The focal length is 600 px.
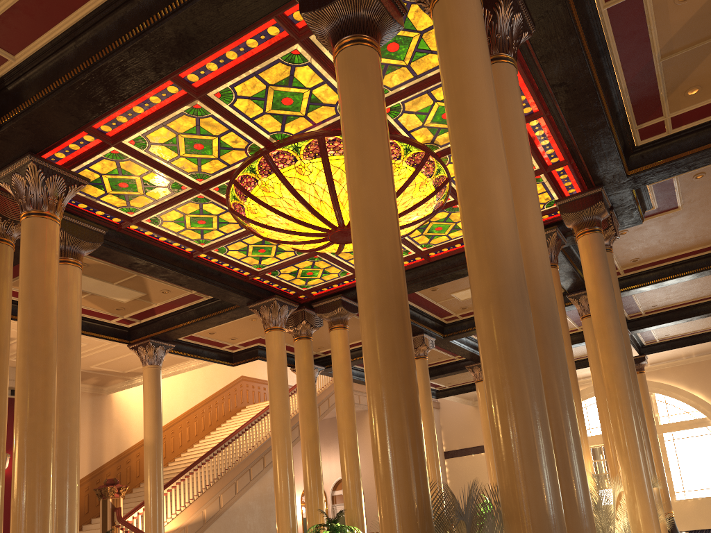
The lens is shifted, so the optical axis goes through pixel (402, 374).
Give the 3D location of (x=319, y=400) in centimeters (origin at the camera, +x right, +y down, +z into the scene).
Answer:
(-266, 86, 1938)

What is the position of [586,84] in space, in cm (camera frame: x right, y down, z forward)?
(181, -292, 609)

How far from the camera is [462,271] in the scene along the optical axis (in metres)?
10.6

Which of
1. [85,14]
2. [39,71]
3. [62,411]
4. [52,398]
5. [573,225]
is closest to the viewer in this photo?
[85,14]

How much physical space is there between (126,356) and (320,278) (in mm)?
6331

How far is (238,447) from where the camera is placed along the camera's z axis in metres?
17.5

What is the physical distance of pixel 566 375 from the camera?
4.30 meters

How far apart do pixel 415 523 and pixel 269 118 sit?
482cm

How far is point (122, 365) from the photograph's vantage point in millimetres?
15074

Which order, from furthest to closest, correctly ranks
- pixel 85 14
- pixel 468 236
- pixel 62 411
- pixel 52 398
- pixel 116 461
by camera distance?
pixel 116 461, pixel 62 411, pixel 52 398, pixel 85 14, pixel 468 236

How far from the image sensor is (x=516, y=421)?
11.3 feet

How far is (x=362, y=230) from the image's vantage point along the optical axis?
4163mm

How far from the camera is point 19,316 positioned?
5.99 metres

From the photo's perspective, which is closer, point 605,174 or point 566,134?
point 566,134

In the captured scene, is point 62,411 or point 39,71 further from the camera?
point 62,411

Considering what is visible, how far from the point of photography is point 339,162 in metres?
6.92

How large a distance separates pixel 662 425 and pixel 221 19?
72.3ft

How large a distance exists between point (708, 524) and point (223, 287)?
19694 mm

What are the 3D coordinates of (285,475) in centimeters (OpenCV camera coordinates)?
(-195, 170, 1017)

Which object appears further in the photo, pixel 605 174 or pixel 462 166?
pixel 605 174

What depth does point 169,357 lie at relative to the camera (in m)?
14.9

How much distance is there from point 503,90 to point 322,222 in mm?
3448

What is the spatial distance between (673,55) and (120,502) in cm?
1199
